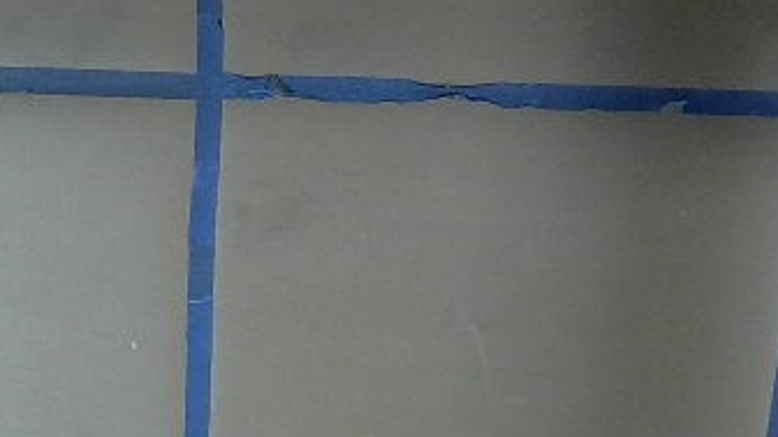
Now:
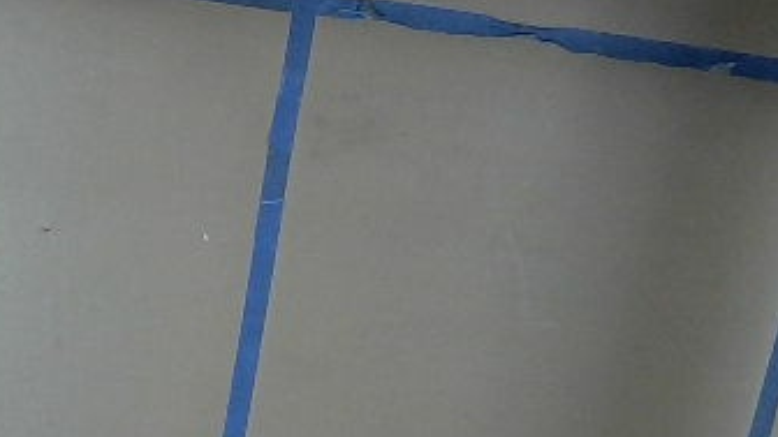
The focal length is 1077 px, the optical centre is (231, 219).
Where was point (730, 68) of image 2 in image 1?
[682, 106]
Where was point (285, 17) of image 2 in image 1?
[190, 105]
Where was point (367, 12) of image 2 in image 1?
[275, 90]
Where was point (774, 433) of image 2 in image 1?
out of view
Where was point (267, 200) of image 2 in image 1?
[195, 299]
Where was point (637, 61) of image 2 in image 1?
[578, 109]
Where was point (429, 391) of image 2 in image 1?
out of view
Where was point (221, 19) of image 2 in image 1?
[121, 114]
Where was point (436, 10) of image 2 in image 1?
[351, 79]
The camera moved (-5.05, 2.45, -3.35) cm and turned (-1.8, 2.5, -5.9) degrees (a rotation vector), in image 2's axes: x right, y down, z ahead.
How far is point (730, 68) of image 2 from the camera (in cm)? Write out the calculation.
In image 1: (682, 106)
Lens distortion: small
With the camera's turn undone = (682, 106) rotated by (1.8, -2.5, 5.9) degrees = (640, 118)
Shift in x = 640 − 730 = -90 px
Pixels from centre = 640 − 231 = 409 px
Depth = (focal length × move right − pixels from centre × move ahead) / shift = (1077 × (-5.05) − 409 × (-3.35)) / (-90) = (-5438.85 − (-1370.15)) / (-90) = -4068.7 / (-90) = 45.2 cm
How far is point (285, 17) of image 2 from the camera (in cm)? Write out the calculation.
In image 1: (190, 105)
Lens distortion: small
With the camera's turn undone = (190, 105) rotated by (1.8, -2.5, 5.9) degrees = (156, 64)
Shift in x = 156 − 285 = -129 px
Pixels from centre = 156 − 231 = -75 px
Depth = (focal length × move right − pixels from centre × move ahead) / shift = (1077 × (-5.05) − (-75) × (-3.35)) / (-129) = (-5438.85 − 251.25) / (-129) = -5690.1 / (-129) = 44.1 cm
